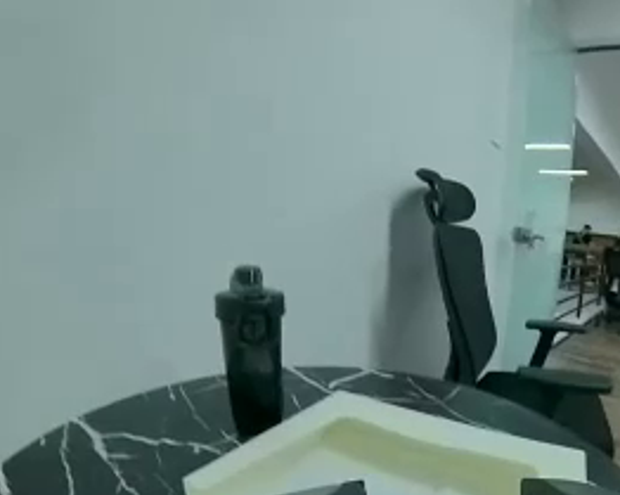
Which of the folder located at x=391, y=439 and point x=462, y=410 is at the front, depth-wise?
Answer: the folder located at x=391, y=439
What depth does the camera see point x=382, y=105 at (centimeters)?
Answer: 111.7 centimeters
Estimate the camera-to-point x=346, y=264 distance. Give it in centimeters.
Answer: 107.9 centimeters
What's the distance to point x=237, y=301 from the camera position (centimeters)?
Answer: 45.7 centimeters
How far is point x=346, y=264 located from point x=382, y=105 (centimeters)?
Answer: 51.3 centimeters
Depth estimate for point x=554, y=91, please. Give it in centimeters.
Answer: 184.9 centimeters
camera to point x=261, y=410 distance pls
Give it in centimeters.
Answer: 47.7 centimeters
